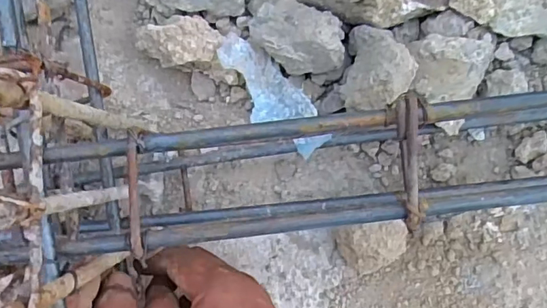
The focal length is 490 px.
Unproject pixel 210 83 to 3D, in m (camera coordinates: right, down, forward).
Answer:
(-0.053, -0.058, 0.411)

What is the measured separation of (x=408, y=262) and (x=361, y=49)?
0.586ft

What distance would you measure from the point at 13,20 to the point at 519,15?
349 millimetres

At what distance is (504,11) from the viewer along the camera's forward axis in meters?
0.381

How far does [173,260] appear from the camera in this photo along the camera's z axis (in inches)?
13.09

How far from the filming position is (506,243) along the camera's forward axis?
40.6cm

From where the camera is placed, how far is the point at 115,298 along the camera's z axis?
1.012 feet

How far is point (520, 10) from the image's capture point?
0.380 metres

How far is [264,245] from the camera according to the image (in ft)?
1.344

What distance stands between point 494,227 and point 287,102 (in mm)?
199

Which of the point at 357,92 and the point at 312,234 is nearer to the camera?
the point at 357,92

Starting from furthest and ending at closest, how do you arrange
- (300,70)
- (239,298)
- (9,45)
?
(300,70)
(239,298)
(9,45)

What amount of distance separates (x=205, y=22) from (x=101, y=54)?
0.319 feet

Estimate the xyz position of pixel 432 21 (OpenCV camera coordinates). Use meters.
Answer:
(0.121, -0.101, 0.378)

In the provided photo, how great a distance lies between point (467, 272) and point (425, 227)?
5.5 centimetres

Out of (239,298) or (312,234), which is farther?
(312,234)

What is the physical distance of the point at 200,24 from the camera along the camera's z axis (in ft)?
1.281

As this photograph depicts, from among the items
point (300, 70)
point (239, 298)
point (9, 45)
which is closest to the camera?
point (9, 45)

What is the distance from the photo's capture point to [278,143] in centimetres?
38.3

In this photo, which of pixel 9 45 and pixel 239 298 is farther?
pixel 239 298

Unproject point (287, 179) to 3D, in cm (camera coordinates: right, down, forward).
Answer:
(1.1, 2.1, 41.0)

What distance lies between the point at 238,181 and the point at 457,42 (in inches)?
7.88

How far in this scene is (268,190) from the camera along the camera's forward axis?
1.347 ft
